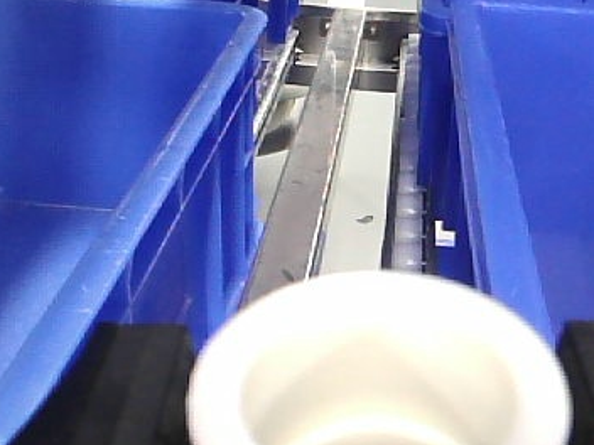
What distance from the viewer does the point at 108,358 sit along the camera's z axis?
10.7 centimetres

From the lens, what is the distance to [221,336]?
106 millimetres

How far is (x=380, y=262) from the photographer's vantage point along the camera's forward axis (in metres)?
0.61

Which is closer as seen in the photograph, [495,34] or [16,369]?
[16,369]

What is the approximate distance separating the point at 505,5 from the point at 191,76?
205 mm

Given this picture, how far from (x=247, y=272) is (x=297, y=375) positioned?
0.46 metres

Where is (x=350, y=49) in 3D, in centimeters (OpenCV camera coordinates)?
(5.7, -19.2, 92.5)

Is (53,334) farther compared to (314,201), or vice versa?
(314,201)

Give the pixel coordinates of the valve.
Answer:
[382, 418]

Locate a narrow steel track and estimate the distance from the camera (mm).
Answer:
[324,150], 684 mm

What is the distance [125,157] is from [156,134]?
0.094 ft

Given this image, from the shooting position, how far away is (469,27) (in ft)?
1.54

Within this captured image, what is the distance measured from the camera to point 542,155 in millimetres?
545

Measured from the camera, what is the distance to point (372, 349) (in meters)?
0.11

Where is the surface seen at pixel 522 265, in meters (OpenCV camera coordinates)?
(0.075, 0.015, 0.278)

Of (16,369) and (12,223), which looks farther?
(12,223)

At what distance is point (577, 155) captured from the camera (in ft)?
1.78

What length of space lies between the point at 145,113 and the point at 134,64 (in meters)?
0.04

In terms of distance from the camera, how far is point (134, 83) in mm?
556
